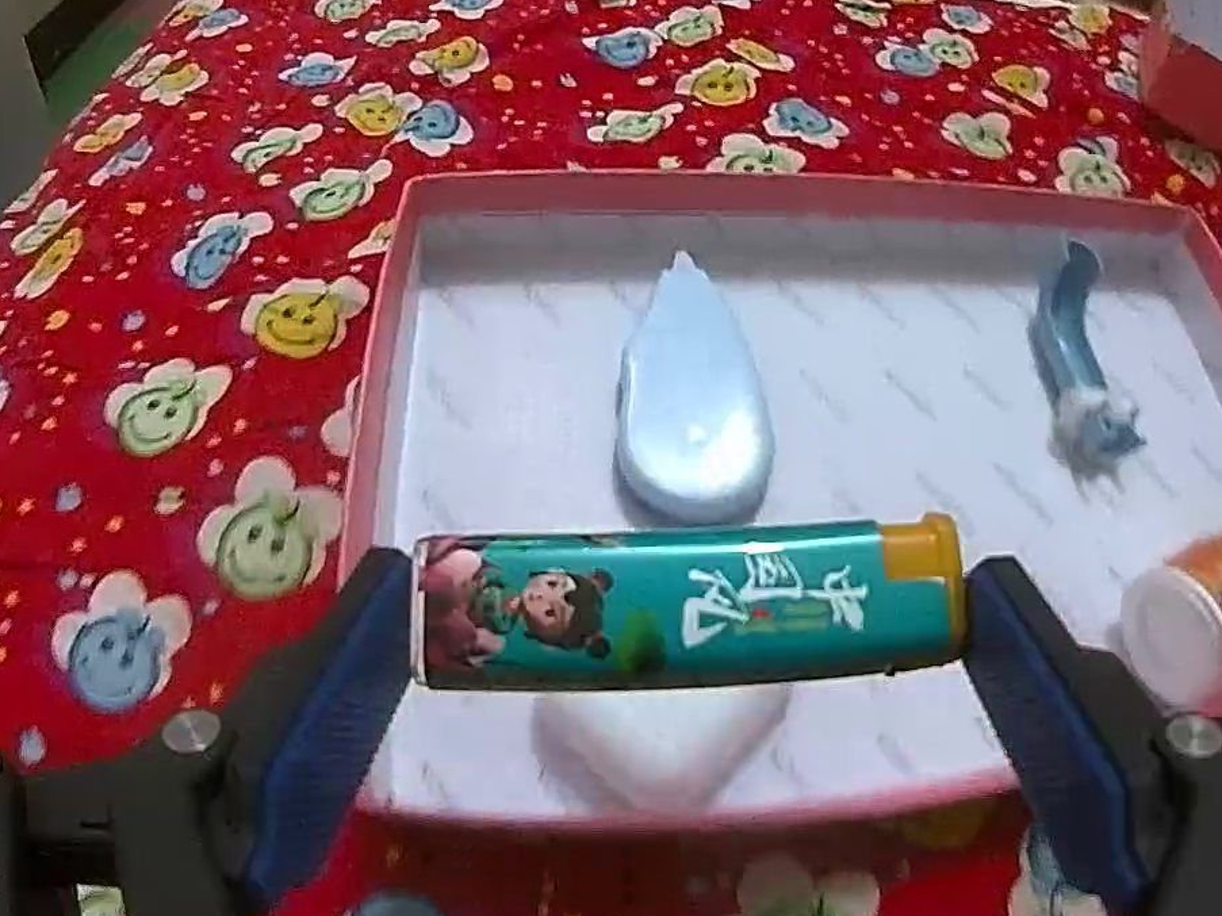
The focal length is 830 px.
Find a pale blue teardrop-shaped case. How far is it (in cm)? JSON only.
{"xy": [694, 434], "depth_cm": 21.2}
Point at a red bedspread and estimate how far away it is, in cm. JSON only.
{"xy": [130, 398], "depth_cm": 20.6}
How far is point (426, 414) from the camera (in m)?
0.219
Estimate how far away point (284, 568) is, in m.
0.185
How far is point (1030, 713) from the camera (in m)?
0.087
